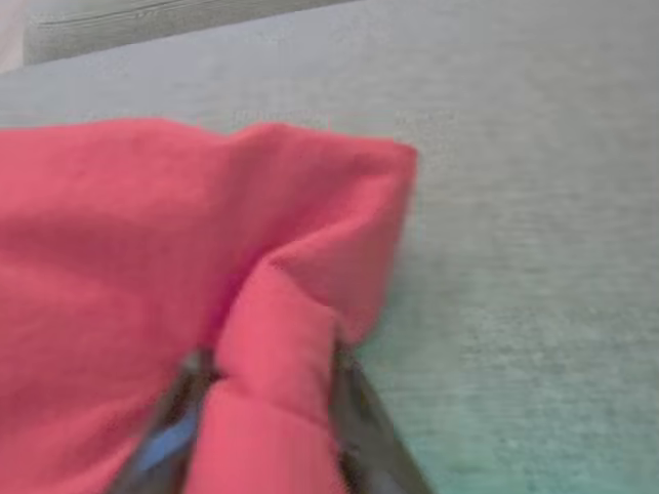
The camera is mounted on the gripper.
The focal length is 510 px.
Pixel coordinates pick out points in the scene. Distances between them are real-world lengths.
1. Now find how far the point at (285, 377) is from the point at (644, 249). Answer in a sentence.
I get 9cm.
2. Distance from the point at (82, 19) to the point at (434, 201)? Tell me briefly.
Just about 38cm.
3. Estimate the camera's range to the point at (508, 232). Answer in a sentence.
It's roughly 13cm from the lens.
